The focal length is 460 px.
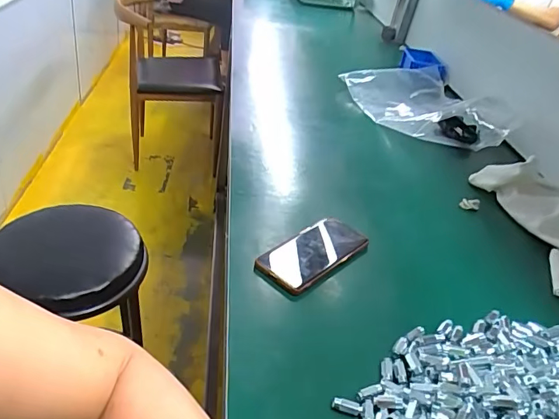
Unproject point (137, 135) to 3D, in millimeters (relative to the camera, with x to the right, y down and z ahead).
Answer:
(-775, -406, 2478)

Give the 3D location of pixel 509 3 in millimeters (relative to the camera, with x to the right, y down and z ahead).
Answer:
(1029, -931, 2192)

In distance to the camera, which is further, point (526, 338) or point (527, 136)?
point (527, 136)

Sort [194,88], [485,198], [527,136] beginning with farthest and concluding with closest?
[194,88], [527,136], [485,198]

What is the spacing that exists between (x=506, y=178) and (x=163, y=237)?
4.555 feet

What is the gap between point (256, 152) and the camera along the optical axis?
881 mm

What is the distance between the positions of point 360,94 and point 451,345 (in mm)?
875

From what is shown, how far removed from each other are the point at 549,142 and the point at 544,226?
0.34m

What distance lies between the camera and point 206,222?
200.1 centimetres

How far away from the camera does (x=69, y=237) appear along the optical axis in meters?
0.90

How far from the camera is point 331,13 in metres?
2.43

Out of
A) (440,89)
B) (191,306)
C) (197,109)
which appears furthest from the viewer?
(197,109)

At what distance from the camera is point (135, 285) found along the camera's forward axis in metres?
0.87

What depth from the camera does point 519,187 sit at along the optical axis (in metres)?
0.82

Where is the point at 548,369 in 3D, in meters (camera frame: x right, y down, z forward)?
(0.274, 0.165, 0.494)

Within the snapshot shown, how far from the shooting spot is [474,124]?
110.9 centimetres

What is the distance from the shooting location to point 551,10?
2.19 m

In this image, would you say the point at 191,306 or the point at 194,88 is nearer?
the point at 191,306

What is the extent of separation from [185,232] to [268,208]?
1.29 m

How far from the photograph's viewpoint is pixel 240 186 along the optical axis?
2.509 ft

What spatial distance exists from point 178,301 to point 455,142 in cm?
107.3

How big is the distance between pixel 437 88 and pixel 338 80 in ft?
0.87

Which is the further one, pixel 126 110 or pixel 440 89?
pixel 126 110
